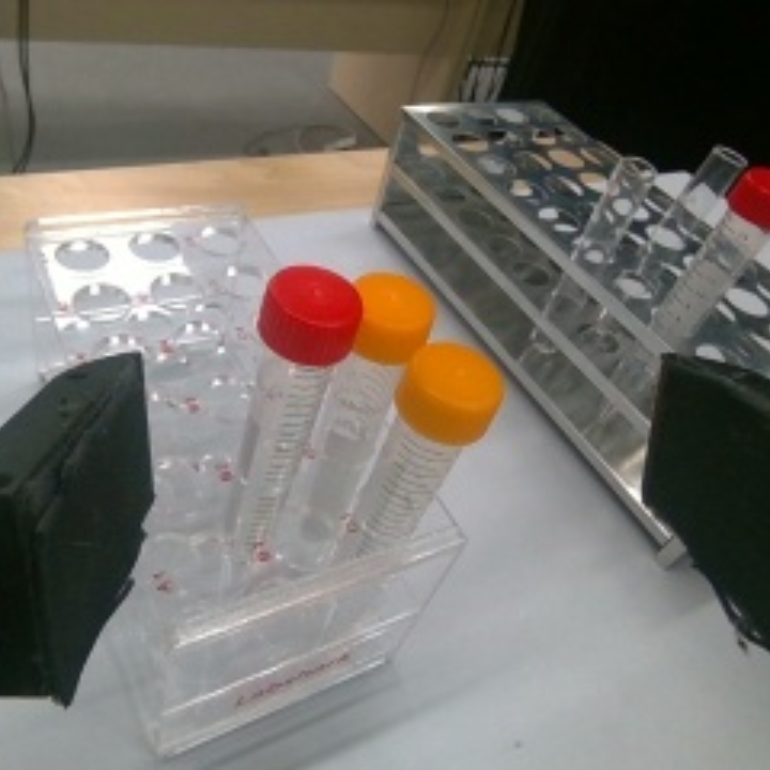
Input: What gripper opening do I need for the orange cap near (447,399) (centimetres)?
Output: 1.9 centimetres
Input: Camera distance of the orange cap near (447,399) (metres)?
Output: 0.139 metres
